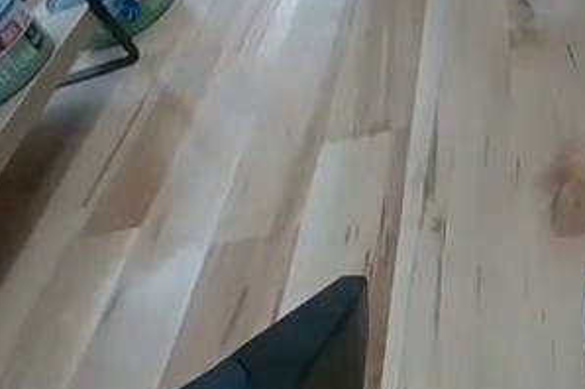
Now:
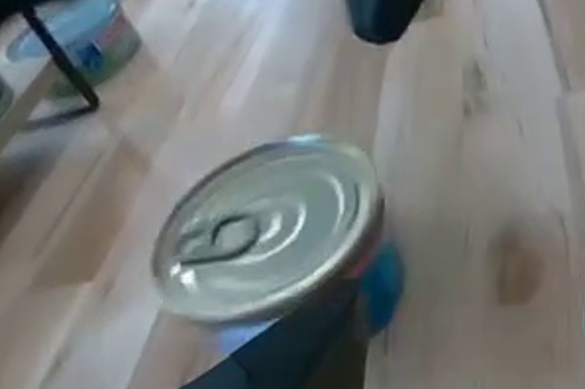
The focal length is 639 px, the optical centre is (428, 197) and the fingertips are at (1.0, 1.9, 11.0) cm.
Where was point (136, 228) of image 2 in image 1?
[180, 174]
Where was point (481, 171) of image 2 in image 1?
[531, 101]
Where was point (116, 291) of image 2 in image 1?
[165, 235]
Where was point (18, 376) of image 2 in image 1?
[77, 317]
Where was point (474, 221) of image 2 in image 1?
[524, 152]
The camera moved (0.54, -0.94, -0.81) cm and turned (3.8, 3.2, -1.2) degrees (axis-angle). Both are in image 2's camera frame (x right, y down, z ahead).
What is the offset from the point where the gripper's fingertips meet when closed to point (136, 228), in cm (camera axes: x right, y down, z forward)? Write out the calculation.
In image 1: (180, 174)
Lens distortion: small, but the point shifts too little to triangulate reliably
Depth by eye ≈ 31.5 cm
Right of the camera = (x − centre x) × depth / focal length = (136 − 428) × 31.5 / 639 = -14.4 cm
Down from the camera = (y − centre y) × depth / focal length = (228 − 197) × 31.5 / 639 = 1.5 cm
Offset = (right, down, depth) − fingertips = (-14.4, 1.5, 31.5) − (1.0, 1.9, 11.0) = (-15.4, -0.4, 20.5) cm
Between the fingers? no
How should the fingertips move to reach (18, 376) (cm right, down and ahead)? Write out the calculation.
In image 1: (77, 317)
Lens distortion: small
Corrected for the turn = (77, 317) rotated by (-3.8, -3.2, 1.2) degrees = (20, 358)
Parallax in y = 358 − 376 = -18 px
Pixels from centre = 358 − 197 = 161 px
Depth = (focal length × move down − pixels from centre × move ahead) / parallax = (639 × (-0.94) − 161 × (-0.81)) / (-18) = (-600.66 − (-130.41)) / (-18) = -470.25 / (-18) = 26.1 cm
Right of the camera ≈ -16.9 cm
Down from the camera ≈ 7.4 cm
Offset = (right, down, depth) − fingertips = (-16.9, 7.4, 26.1) − (1.0, 1.9, 11.0) = (-17.9, 5.5, 15.1) cm
Between the fingers? no
